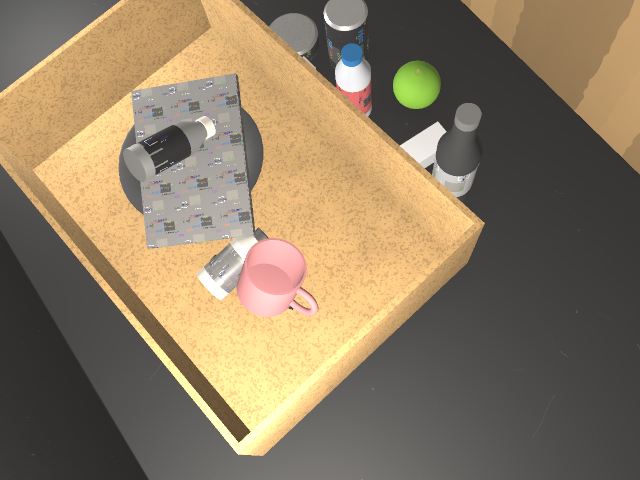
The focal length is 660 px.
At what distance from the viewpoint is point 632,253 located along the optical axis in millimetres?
957

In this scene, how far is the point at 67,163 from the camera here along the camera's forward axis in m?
1.080

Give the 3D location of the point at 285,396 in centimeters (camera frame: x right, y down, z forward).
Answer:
(-4.8, 22.0, 93.2)

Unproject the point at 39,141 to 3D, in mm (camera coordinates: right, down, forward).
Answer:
(-442, -155, 1046)

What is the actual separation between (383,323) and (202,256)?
33.0 centimetres

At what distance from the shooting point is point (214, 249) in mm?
1011

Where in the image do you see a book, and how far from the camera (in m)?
[206,175], 0.951 m

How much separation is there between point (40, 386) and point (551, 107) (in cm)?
97.6

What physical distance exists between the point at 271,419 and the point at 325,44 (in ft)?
2.111

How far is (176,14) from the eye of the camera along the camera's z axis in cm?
105.8

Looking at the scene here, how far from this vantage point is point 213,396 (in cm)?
86.9

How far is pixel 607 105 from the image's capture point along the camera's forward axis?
1056mm

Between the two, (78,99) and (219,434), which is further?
(78,99)

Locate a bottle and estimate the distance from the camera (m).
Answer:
(228, 265), 0.936 m

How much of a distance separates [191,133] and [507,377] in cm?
54.7

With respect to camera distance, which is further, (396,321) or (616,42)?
(616,42)

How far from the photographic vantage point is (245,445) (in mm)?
753

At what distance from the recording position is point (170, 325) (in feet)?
3.211

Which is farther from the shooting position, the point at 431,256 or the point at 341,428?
the point at 431,256
